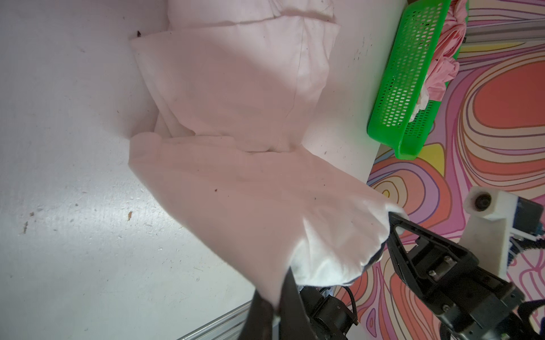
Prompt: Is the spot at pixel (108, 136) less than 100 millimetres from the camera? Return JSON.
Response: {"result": false}

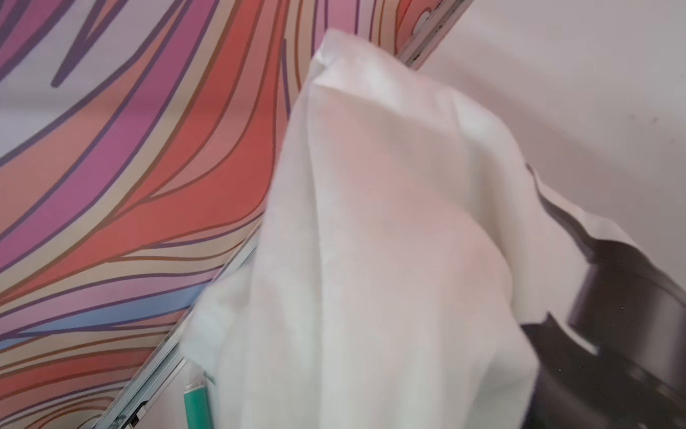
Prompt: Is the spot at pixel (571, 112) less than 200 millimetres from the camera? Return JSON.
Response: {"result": false}

